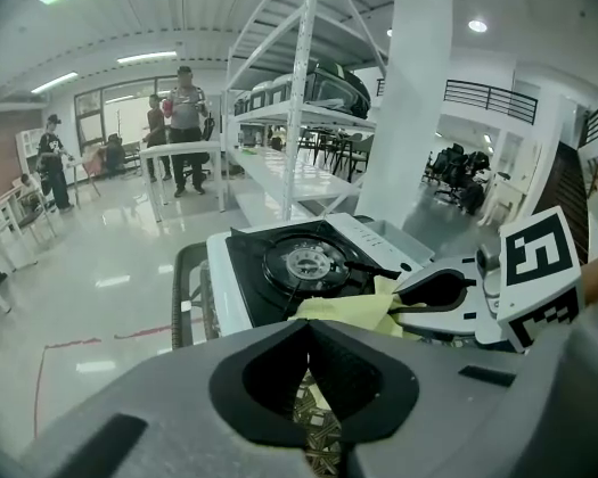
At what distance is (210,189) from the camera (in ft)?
7.99

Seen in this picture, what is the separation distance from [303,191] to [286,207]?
0.618 feet

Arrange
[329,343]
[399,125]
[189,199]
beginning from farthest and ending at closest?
[189,199]
[399,125]
[329,343]

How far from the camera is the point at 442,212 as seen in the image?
2.33 m

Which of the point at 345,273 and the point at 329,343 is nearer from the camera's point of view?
the point at 329,343

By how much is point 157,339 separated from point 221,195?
155.4cm

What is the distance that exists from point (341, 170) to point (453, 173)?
7.257 feet

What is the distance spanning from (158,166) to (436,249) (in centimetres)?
332.0

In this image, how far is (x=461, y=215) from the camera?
231.3cm

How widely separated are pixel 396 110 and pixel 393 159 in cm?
23.6

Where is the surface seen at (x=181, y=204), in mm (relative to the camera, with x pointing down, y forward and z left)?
(-444, 1978, 1530)

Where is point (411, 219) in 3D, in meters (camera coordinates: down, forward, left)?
(-0.257, 2.000, -1.481)

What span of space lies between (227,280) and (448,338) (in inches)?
10.39

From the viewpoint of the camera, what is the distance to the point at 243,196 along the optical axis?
6.464 feet

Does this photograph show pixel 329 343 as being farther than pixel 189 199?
No

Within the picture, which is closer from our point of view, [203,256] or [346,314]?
[346,314]

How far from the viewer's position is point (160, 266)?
111.8 centimetres

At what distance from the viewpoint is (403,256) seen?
0.30m

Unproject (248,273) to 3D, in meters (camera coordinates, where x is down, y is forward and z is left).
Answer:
(0.048, 0.232, 0.069)

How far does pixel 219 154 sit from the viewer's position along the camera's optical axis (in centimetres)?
158.4

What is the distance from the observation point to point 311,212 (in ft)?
5.74

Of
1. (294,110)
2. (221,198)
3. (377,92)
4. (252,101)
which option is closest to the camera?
(294,110)

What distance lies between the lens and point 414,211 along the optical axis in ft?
7.26
